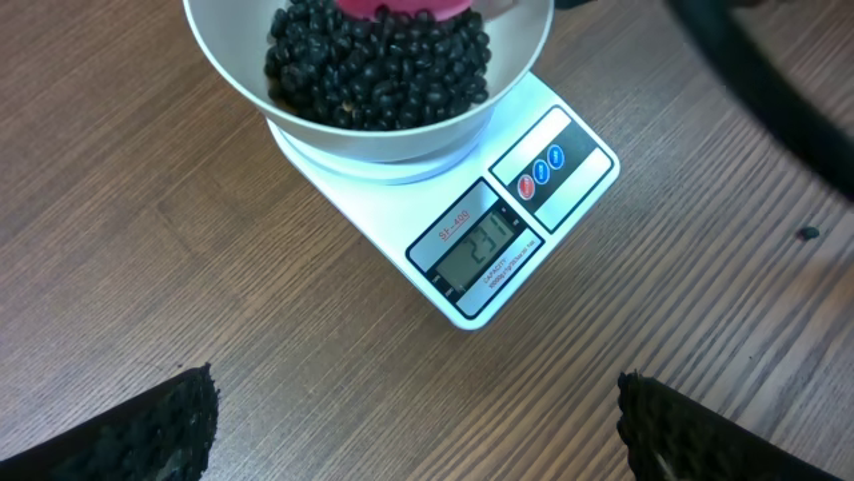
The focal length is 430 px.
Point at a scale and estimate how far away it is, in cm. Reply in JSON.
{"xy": [467, 213], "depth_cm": 25.9}
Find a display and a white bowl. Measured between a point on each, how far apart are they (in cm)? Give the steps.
Display: at (482, 245), depth ≈ 25.7 cm
White bowl: at (230, 22), depth ≈ 20.6 cm
Offset in the image plane ≈ 16.6 cm
Depth offset = 25.7 - 20.6 = 5.1 cm
Total distance = √(offset in the image plane² + depth offset²) = √(16.6² + 5.1²) = 17.4 cm
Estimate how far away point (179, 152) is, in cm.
27.7
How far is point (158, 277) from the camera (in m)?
0.258
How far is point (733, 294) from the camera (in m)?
0.284
